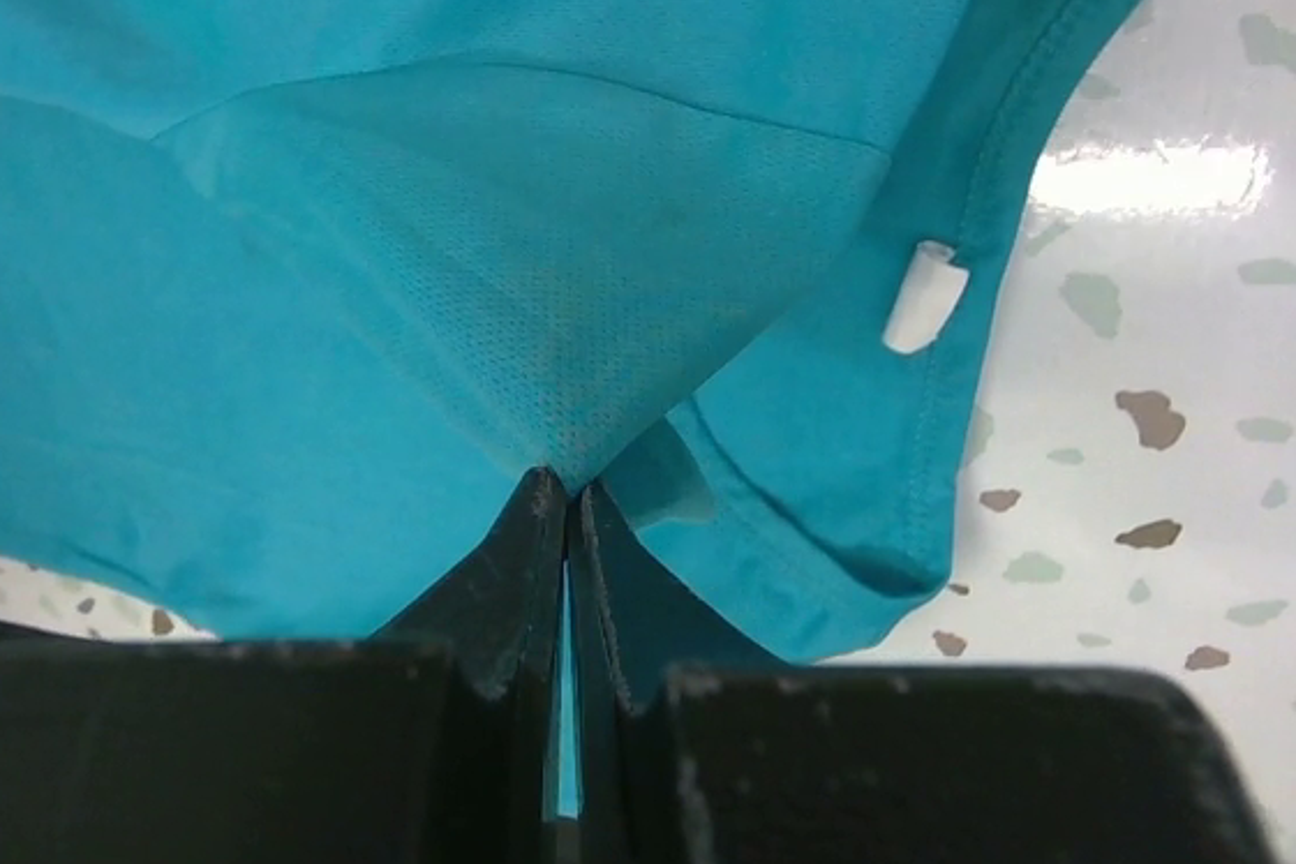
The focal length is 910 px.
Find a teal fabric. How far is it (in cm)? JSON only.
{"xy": [606, 135], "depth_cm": 19.6}
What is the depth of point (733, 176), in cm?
19.3
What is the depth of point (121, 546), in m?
0.392
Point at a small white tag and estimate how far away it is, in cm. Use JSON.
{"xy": [934, 285], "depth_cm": 21.8}
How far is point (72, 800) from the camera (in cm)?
3.0
